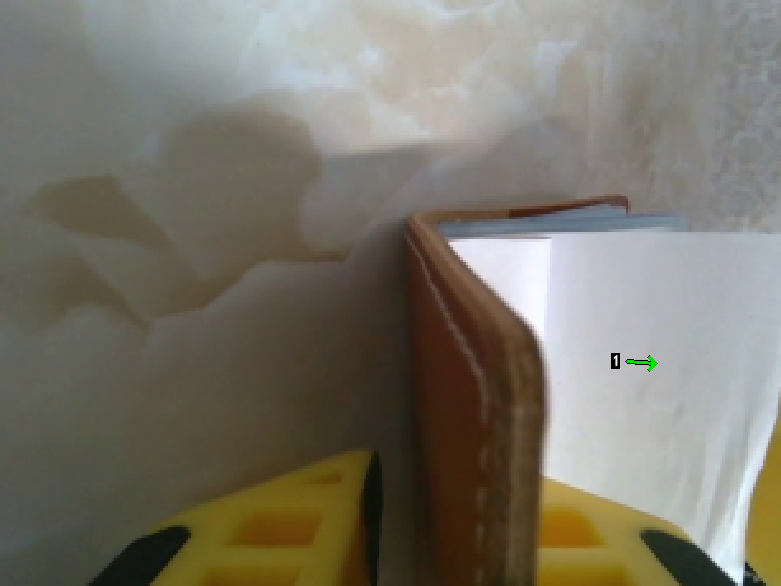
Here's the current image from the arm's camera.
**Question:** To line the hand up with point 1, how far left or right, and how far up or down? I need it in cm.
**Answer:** right 5.5 cm, then up 0.4 cm

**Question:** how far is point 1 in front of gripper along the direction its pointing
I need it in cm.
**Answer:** roughly 2.9 cm

